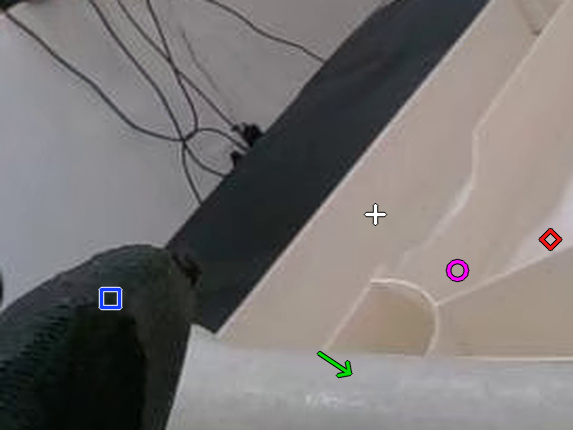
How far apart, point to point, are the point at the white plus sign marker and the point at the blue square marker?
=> 0.236 meters
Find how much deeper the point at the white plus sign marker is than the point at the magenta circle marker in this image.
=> 0.043 meters
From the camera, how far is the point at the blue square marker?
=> 0.085 meters
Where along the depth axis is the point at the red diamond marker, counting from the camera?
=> 0.272 meters
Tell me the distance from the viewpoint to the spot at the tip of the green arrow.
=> 0.177 meters
